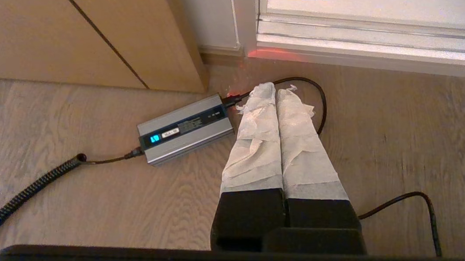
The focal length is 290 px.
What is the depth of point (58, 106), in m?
0.80
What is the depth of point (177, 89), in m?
0.78
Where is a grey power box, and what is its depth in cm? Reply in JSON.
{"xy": [173, 134], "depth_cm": 70.2}
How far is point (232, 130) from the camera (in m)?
0.72
